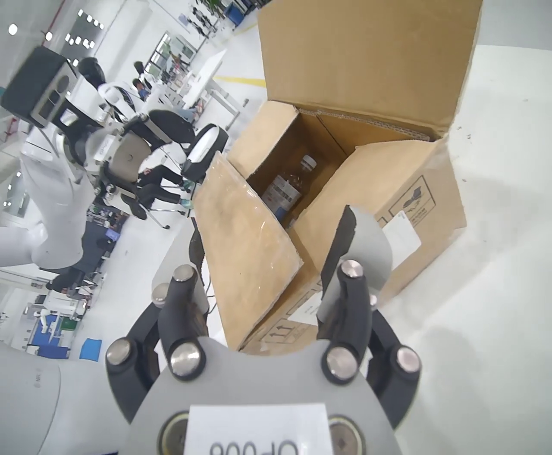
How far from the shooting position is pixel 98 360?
9.168 ft

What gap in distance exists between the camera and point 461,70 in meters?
0.107

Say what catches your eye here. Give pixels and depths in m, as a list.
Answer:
- bottle (288, 185): 0.370 m

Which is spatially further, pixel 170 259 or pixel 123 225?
pixel 123 225

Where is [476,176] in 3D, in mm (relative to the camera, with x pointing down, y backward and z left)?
(-51, -222, -244)

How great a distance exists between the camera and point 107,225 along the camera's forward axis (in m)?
4.576

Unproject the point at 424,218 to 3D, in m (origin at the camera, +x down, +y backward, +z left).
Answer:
(-0.001, -0.171, -0.135)

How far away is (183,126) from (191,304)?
234 mm

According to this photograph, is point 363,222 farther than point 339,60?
No

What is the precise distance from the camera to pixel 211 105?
3.608 m

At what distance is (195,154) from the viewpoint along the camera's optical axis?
7.173ft

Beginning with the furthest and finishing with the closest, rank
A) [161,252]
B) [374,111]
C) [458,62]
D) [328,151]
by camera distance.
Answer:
[161,252], [328,151], [374,111], [458,62]

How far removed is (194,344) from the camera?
2.37 inches

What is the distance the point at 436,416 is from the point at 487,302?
11.4 cm

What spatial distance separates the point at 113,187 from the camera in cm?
23.5

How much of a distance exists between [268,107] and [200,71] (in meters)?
2.440

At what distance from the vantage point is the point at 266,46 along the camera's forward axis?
0.282m

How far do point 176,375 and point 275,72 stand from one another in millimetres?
347
